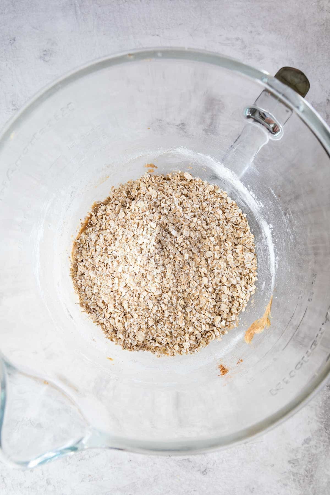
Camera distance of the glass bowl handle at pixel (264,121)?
12.7 in
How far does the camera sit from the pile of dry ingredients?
13.7 in
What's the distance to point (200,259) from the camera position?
14.0 in
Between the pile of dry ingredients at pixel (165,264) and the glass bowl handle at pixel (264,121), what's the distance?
4.5 in
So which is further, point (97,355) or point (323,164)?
point (97,355)
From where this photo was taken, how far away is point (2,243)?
13.5 in
